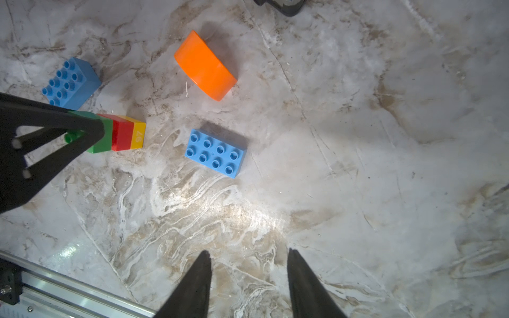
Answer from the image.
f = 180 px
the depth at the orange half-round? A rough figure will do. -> about 7in
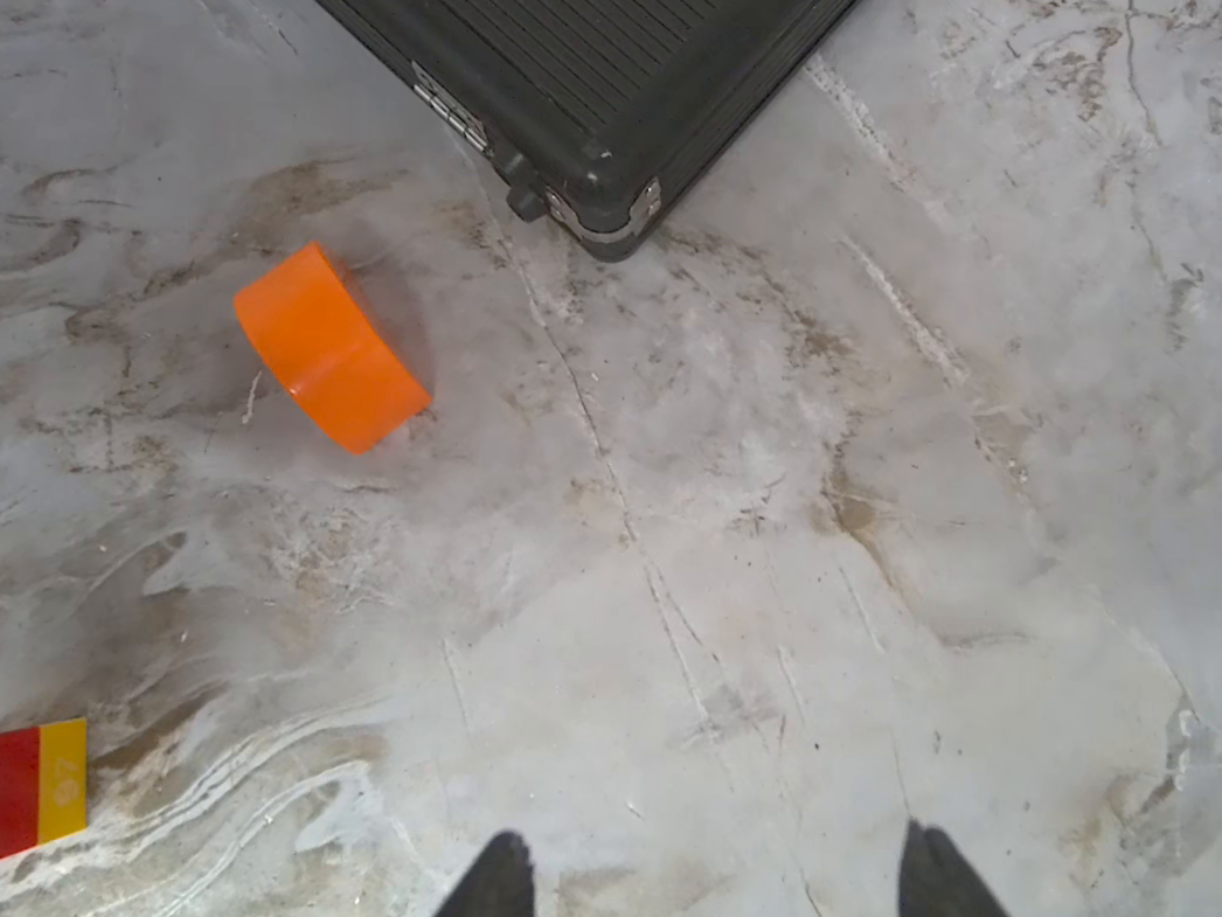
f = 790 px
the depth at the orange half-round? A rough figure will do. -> about 10in
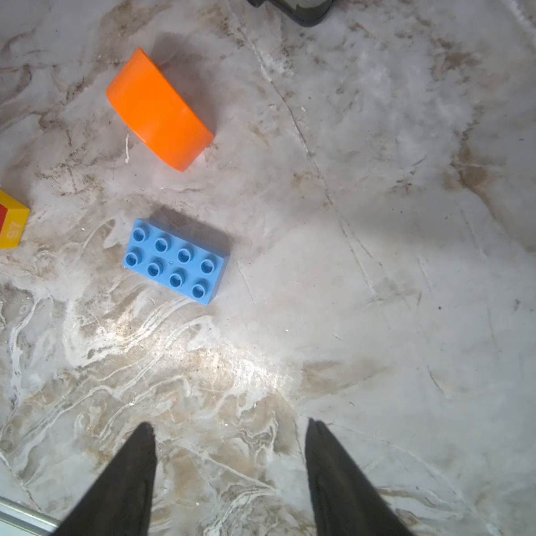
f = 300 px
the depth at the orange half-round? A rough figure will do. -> about 7in
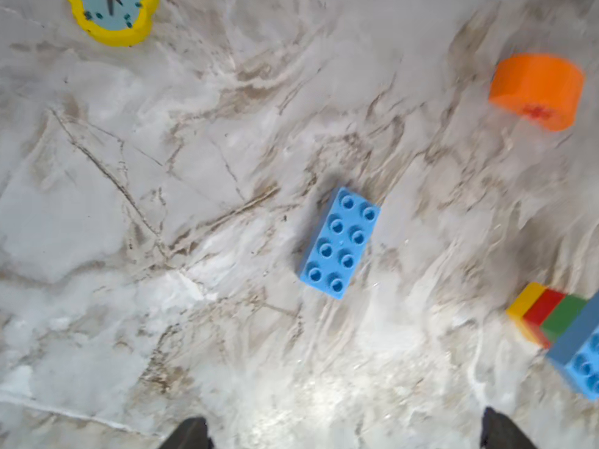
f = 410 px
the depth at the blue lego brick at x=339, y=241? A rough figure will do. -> about 11in
